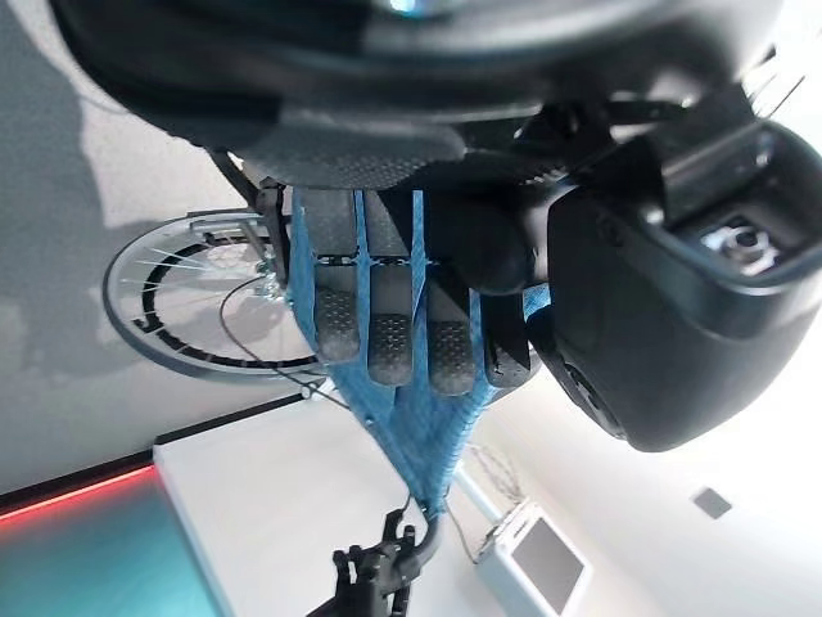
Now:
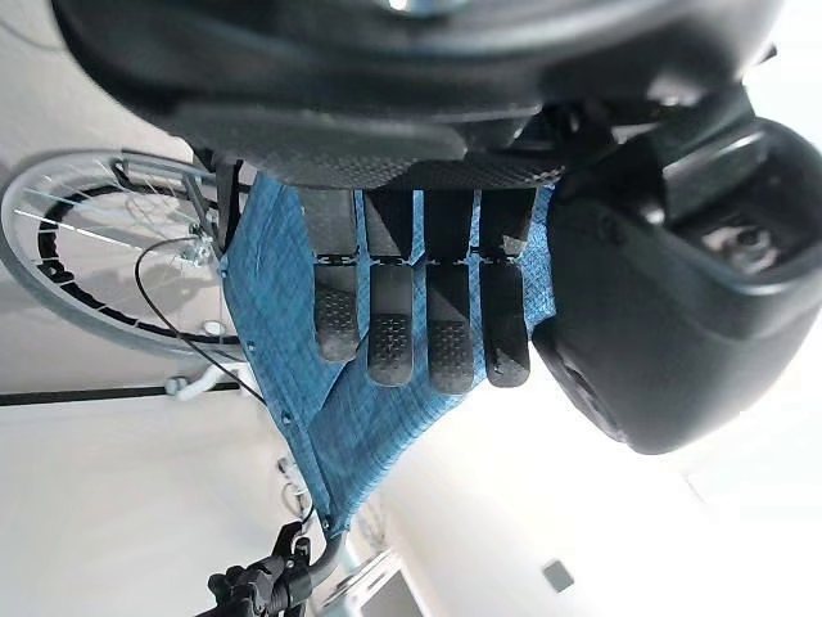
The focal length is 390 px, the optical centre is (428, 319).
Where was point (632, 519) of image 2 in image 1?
[789, 433]
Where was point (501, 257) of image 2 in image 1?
moved
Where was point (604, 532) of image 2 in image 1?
[757, 452]
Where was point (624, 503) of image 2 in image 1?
[776, 417]
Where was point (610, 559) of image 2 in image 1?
[770, 478]
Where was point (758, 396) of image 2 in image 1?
on the gripper
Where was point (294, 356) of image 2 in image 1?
hidden
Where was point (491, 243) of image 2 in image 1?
moved
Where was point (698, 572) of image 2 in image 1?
out of view
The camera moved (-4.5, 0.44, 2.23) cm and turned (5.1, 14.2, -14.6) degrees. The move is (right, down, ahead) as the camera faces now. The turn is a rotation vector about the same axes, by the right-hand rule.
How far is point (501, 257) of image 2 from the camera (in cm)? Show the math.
Match in image 1: it moved, so can't triangulate
Estimated depth ≈ 13.9 cm
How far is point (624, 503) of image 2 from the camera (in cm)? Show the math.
Match in image 1: (776, 417)
Lens distortion: small
Corrected for the turn = (776, 417) rotated by (-5.1, -14.2, 14.6) degrees = (607, 500)
Disparity in x = 607 - 624 = -17 px
Pixels from centre = 607 - 428 = 179 px
Depth = (focal length × move right - pixels from centre × move ahead) / disparity = (390 × (-4.5) - 179 × 2.23) / (-17) = (-1755 - 399.17) / (-17) = -2154.17 / (-17) = 126.7 cm
